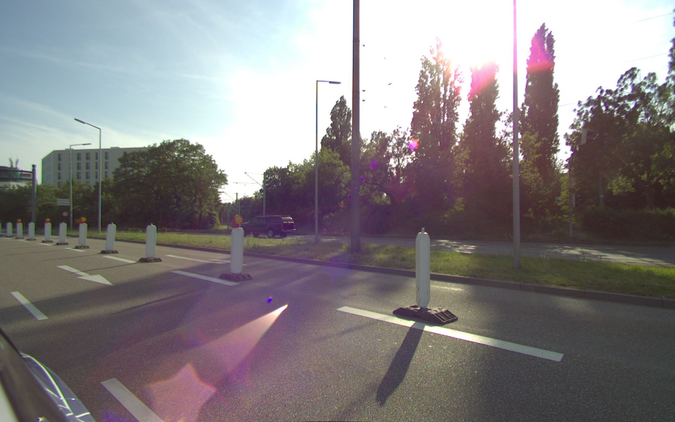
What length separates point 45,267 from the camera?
35.9 feet

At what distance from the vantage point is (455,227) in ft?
90.8

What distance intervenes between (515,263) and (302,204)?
5253 centimetres

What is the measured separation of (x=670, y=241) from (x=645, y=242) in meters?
1.52

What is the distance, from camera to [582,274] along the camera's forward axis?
7070 mm

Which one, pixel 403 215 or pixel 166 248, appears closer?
pixel 166 248

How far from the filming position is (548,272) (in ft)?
24.4

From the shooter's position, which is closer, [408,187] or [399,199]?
[408,187]

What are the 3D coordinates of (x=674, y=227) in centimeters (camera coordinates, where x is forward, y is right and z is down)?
(2049, 2001, 101)

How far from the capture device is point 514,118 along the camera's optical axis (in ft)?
26.4

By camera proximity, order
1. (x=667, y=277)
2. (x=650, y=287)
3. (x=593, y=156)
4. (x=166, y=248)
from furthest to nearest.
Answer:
(x=593, y=156) > (x=166, y=248) > (x=667, y=277) > (x=650, y=287)

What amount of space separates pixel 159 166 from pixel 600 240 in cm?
4866

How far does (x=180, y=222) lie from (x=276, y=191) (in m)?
15.4

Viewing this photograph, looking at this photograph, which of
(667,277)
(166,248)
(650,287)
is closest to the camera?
(650,287)

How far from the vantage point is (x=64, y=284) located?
7955 millimetres

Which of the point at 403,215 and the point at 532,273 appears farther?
the point at 403,215

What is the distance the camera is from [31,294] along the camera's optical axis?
6882 millimetres

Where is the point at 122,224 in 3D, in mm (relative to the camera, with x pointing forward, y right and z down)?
(59781, -35711, 2399)

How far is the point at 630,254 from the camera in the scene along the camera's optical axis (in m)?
14.4

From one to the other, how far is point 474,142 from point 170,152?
40.3 metres

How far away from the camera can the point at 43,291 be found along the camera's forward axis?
23.8 ft

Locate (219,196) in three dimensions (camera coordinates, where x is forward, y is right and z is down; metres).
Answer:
(57.82, -18.50, -2.19)

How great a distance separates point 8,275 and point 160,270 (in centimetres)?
380
